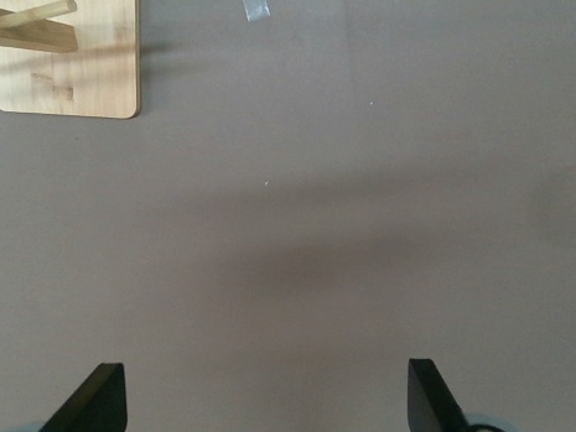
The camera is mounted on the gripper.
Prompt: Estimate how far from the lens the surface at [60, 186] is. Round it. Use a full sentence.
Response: The surface at [60, 186] appears at a camera distance of 56 cm.

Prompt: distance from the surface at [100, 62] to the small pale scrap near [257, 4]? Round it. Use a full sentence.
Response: distance from the surface at [100, 62] to the small pale scrap near [257, 4] is roughly 18 cm

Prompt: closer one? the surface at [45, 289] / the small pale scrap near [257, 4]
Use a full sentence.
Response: The surface at [45, 289] and the small pale scrap near [257, 4] differ in depth, and the closer of them is the small pale scrap near [257, 4].

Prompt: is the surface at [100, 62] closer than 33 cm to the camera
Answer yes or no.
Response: no

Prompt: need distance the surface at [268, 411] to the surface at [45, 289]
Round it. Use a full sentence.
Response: Measured in 3D, the distance from the surface at [268, 411] to the surface at [45, 289] is 32 cm.

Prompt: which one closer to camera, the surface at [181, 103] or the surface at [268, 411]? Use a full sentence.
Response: Of the surface at [181, 103] and the surface at [268, 411], the camera is closer to the surface at [181, 103].

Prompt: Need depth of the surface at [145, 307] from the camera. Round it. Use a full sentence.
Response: The camera is separated from the surface at [145, 307] by 59 cm.

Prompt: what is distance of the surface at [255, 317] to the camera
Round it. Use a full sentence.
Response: The z-distance from the camera to the surface at [255, 317] is 59 cm.

